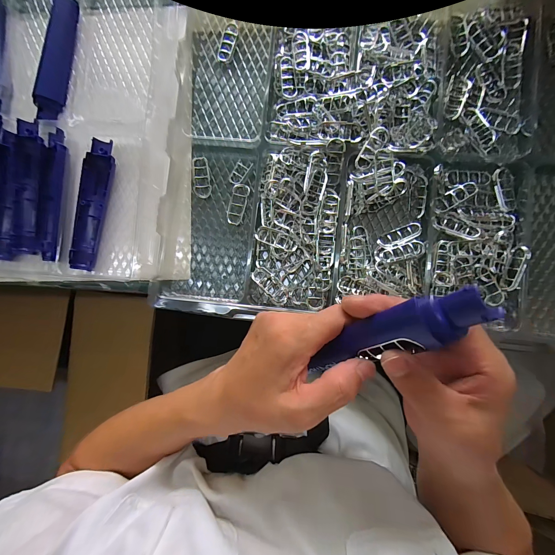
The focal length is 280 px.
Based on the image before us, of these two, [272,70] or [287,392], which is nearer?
[287,392]

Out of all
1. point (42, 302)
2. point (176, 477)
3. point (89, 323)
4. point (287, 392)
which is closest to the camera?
point (287, 392)

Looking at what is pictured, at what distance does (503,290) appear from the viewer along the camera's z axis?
12.63 inches

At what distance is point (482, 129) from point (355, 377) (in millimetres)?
347

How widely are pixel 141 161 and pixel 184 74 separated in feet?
0.420

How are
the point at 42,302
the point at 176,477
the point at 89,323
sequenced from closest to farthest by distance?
the point at 176,477, the point at 89,323, the point at 42,302

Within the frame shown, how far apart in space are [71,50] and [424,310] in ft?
1.781

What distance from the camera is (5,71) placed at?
383 mm

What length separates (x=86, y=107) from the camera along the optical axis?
37.8cm

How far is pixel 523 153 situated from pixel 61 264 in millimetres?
586

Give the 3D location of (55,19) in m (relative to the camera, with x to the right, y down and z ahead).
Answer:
(-0.308, -0.358, 0.382)

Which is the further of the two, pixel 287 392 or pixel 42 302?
pixel 42 302

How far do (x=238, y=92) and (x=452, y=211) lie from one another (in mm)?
309

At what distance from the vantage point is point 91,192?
35.9 centimetres

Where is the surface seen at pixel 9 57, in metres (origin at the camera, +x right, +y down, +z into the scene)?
(-0.377, -0.309, 0.388)

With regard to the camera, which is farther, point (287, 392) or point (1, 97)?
point (1, 97)

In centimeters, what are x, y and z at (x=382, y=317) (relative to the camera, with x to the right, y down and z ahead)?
(7.0, 2.7, 18.4)

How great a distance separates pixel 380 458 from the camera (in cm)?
33.2

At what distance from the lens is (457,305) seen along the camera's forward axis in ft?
0.500

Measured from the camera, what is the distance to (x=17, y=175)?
35.6 cm

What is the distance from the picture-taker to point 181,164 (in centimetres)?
35.5

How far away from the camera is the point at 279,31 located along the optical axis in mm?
361

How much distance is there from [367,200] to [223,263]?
0.640 ft
